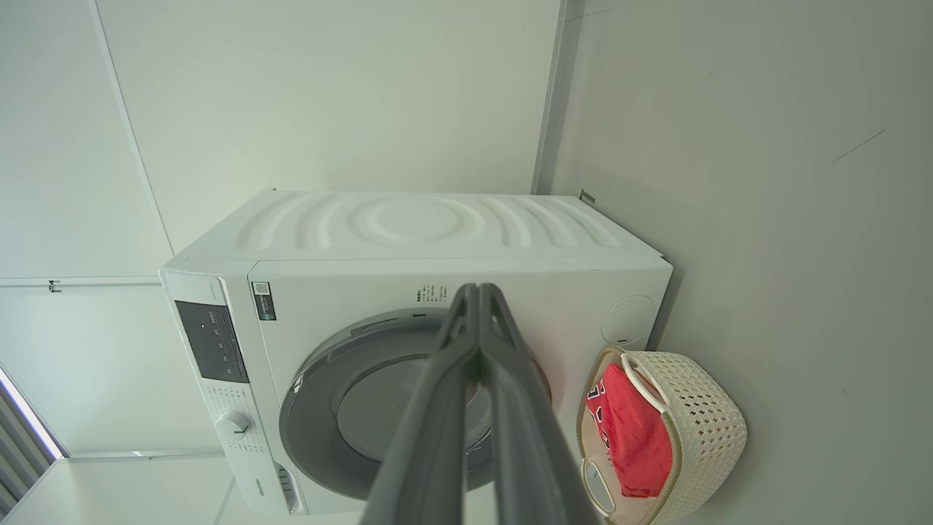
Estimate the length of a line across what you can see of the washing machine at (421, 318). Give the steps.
Physical size ≈ 80.7 cm
Edge pixels: (198, 382), (658, 252)
Apparent size = √((658 − 198)² + (382 − 252)²) = 478 px
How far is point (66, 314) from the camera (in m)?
1.076
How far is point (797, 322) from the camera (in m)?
0.407
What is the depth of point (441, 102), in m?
0.978
